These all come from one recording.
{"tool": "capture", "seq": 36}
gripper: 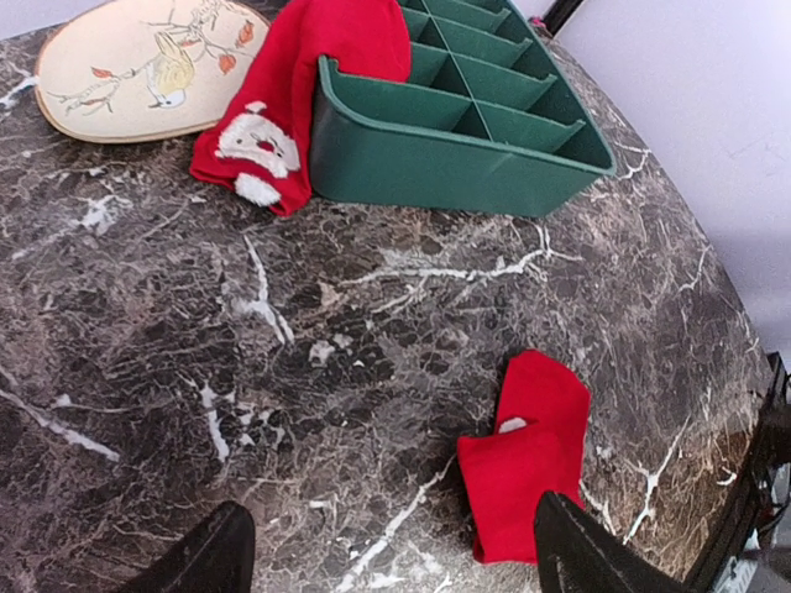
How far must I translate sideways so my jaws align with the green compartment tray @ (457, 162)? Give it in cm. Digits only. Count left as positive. -4.2
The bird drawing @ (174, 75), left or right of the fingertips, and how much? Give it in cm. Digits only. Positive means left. +16.0
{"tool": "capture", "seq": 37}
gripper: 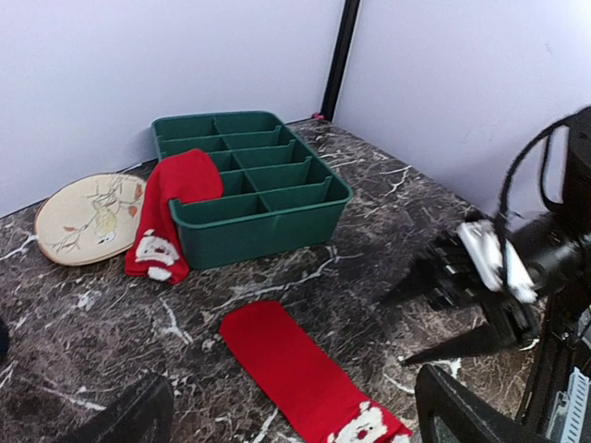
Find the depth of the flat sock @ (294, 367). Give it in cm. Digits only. 30.1
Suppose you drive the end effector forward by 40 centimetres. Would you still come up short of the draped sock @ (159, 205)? no
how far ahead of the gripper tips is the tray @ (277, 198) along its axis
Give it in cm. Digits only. 34.4
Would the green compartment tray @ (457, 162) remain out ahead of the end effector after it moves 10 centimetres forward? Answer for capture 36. yes
